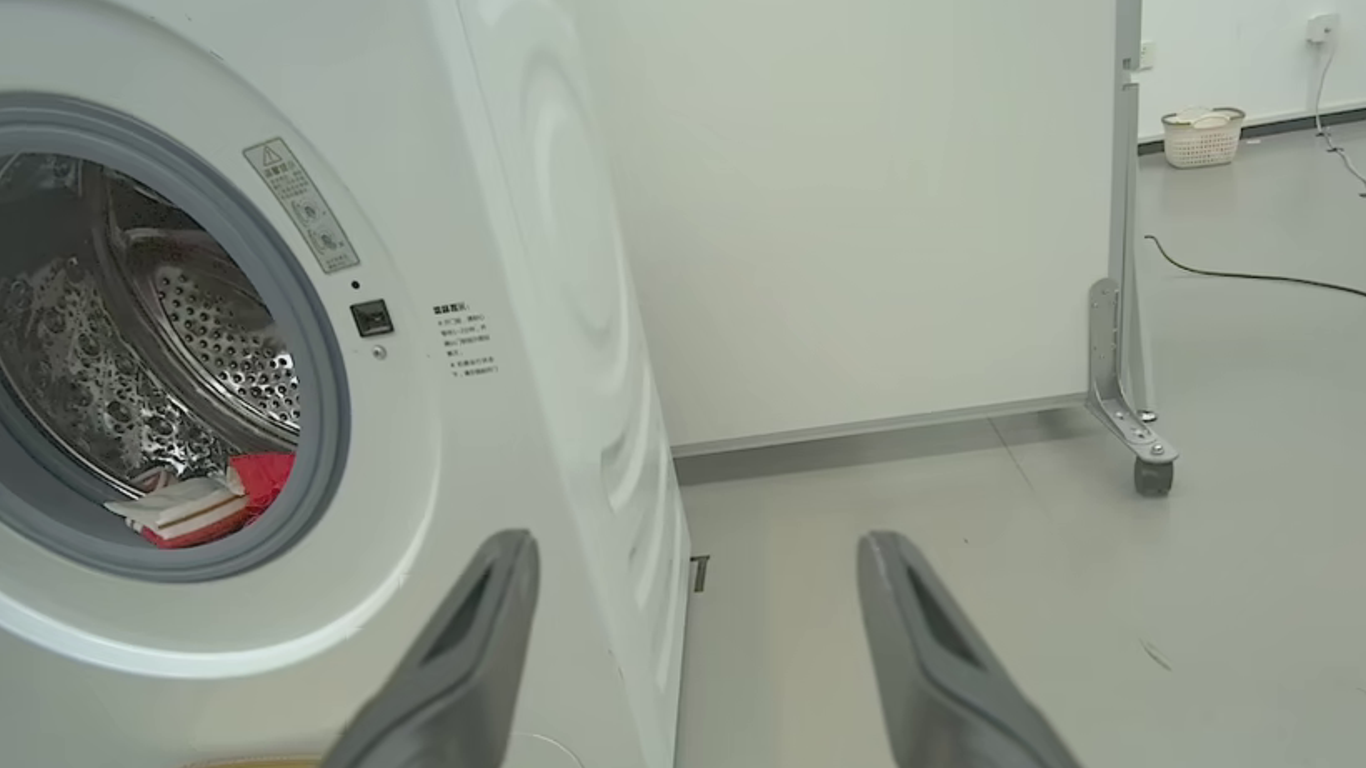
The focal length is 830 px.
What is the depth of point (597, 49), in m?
0.910
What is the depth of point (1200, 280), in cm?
156.1
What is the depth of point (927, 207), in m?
0.974
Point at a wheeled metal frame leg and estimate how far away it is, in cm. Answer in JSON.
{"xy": [1136, 428], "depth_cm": 100.6}
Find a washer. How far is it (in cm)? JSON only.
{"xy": [4, 125], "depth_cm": 43.7}
